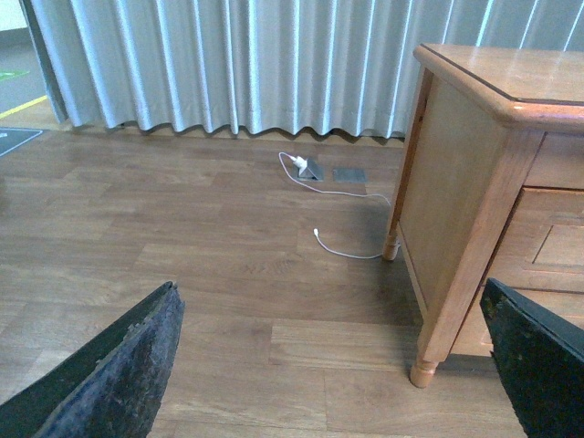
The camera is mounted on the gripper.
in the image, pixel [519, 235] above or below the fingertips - above
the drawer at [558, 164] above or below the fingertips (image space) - above
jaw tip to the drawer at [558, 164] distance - 0.412 m
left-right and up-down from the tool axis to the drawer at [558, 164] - right by 0.281 m / down by 0.070 m
